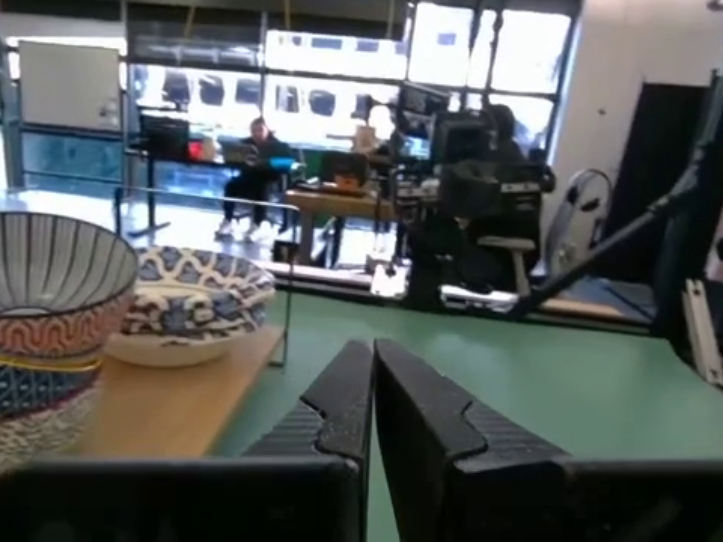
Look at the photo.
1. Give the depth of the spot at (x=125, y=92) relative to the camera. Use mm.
about 4382 mm
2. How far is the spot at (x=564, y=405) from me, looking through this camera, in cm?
about 55.5 cm
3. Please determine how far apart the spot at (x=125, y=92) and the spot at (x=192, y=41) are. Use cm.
about 77.9 cm
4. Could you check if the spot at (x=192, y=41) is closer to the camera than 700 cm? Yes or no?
yes
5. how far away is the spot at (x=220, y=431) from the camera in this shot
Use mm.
about 375 mm
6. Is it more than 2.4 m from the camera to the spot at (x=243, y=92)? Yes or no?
yes
